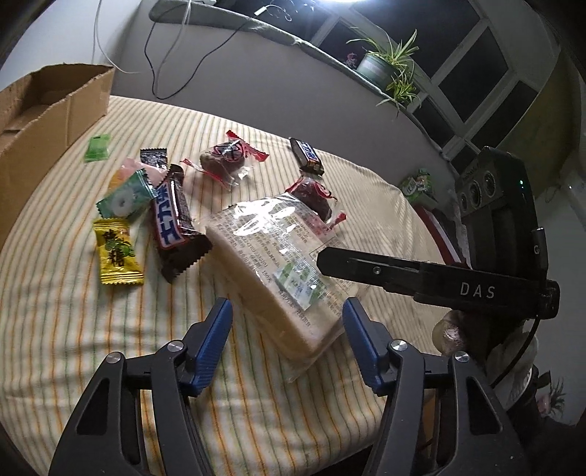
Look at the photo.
Tell me if the plain grey wall @ 256,92 is nearer to the camera than 0.3 m. True or false?
false

What's the depth to the potted plant @ 381,62? Answer in metres. Answer in a sentence.
The potted plant @ 381,62 sits about 0.519 m away.

Depth check: which is nearer the camera, the surface at 320,412 or the surface at 381,378? Answer in a sentence.
That would be the surface at 381,378.

From where this photo was taken, how far away is the surface at 235,62? Answer in metres. Tell me briefly.
Roughly 0.446 m.

How far does the surface at 267,303 lie from the point of view of this shot? Answer in metres. Tell me briefly.
0.125 m from the camera.

what's the real distance the plain grey wall @ 256,92 to the surface at 267,303
Answer in metres. Tell me briefly.
approx 0.622 m

Depth ordering question: the surface at 273,350 in front of the surface at 369,174 relative to the camera? True or false?
true

